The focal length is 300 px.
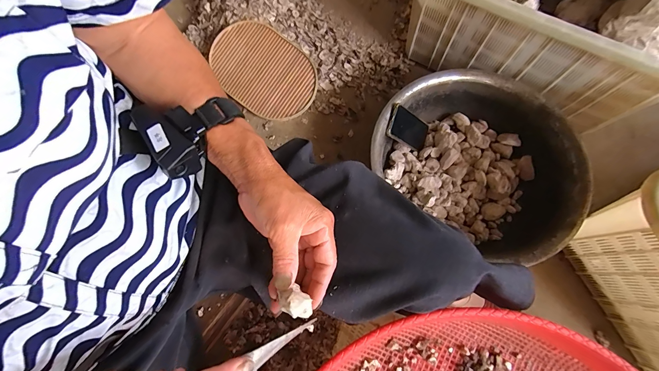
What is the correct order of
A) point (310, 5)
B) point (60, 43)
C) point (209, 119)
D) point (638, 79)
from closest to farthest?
point (60, 43), point (209, 119), point (638, 79), point (310, 5)

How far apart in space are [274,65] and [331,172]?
614mm

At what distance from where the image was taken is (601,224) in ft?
1.871

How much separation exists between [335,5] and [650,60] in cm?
78.2

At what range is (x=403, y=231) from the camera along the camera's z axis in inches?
11.32

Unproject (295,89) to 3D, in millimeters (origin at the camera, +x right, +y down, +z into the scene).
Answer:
(-94, -263, 810)

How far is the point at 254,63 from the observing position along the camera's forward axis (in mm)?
829

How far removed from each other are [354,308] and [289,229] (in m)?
0.118

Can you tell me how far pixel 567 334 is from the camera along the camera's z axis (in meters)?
0.313

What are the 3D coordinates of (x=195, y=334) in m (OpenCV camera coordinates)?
(-0.173, 0.193, 0.384)

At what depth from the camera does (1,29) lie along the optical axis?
13.7 cm

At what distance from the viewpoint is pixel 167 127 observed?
0.820 feet

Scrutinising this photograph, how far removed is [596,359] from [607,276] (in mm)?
369

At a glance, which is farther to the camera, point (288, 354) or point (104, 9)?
point (288, 354)

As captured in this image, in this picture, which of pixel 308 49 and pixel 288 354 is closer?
pixel 288 354

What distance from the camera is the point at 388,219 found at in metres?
0.295

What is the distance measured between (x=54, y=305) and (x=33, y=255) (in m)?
0.054

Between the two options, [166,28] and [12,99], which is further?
[166,28]

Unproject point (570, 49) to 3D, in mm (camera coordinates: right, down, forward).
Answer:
(474, -268, 582)

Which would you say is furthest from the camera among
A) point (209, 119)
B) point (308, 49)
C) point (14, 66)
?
point (308, 49)

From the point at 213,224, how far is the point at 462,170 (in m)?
0.599

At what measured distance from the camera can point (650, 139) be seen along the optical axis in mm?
790

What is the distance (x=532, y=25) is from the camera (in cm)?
56.0
